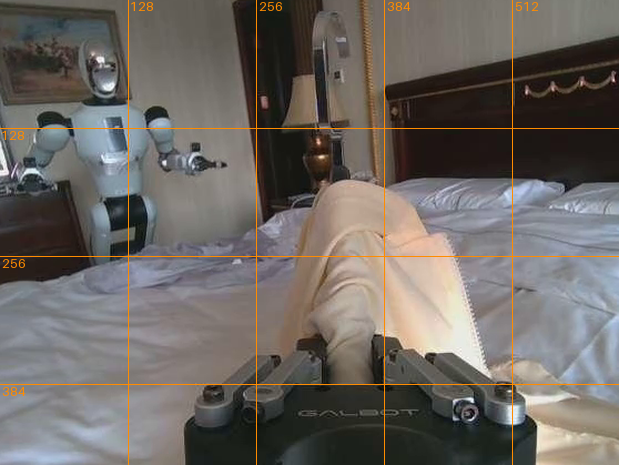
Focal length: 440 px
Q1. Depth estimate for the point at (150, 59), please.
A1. 3.40 metres

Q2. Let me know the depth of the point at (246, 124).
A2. 3.91 metres

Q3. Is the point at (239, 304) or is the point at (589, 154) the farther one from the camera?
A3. the point at (589, 154)

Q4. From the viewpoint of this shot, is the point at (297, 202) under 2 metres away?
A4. no

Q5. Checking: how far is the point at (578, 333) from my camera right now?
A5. 0.70 metres

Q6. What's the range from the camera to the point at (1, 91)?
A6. 2.87 metres

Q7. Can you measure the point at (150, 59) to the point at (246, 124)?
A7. 0.92 metres

